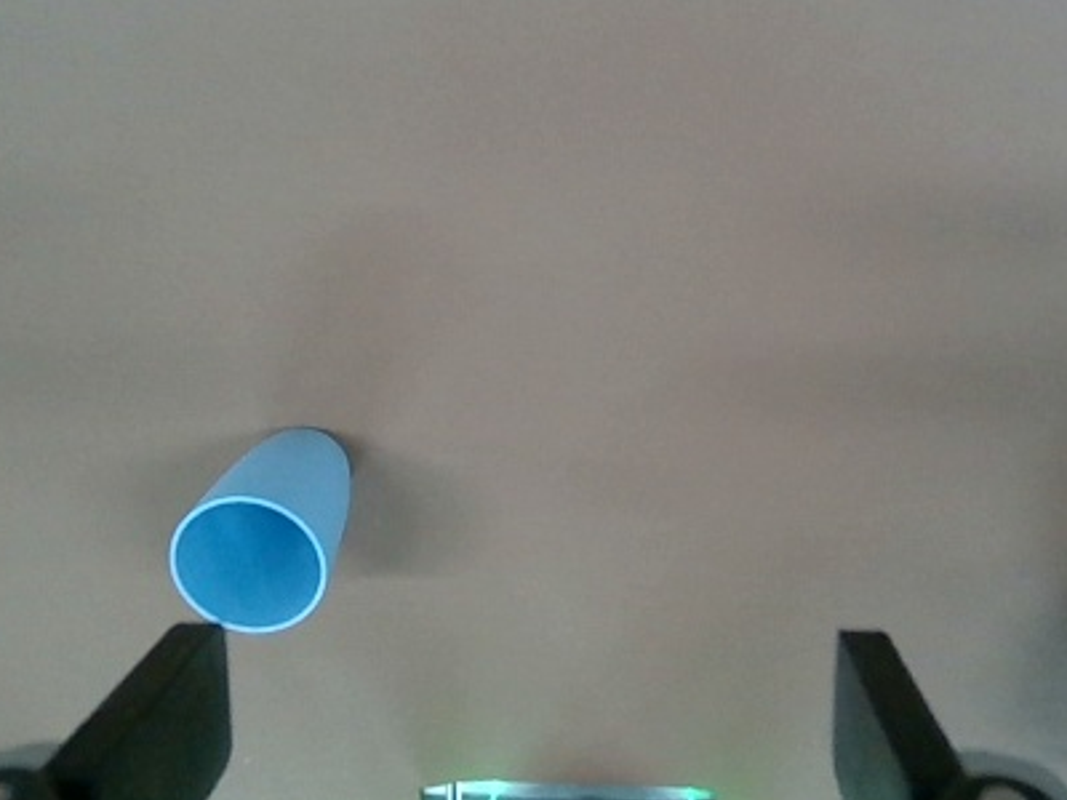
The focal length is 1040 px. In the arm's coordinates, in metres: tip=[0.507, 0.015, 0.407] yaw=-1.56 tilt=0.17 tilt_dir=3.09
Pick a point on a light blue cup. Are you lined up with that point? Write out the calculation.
Light blue cup: at (257, 548)
Where the gripper would land: (588, 174)
Offset right in the picture ≈ -0.184 m
Offset up in the picture ≈ -0.196 m
Picture right, in the arm's axes = (cos(yaw), sin(yaw)) = (cos(-1.56), sin(-1.56)) = (0.011, -1.000)
Picture up, in the arm's axes = (-sin(yaw), cos(yaw)) = (1.000, 0.011)
Move = offset right · picture right + offset up · picture up = -0.184 · (0.011, -1.000) + (-0.196) · (1.000, 0.011) = (-0.198, 0.182) m
Target = tip + move = (0.507, 0.015) + (-0.198, 0.182) = (0.309, 0.197) m
Distance to move = √((-0.198)² + 0.182²) = 0.269 m
Lined up (within 0.02 m)? 0.269 ≥ 0.02, so no
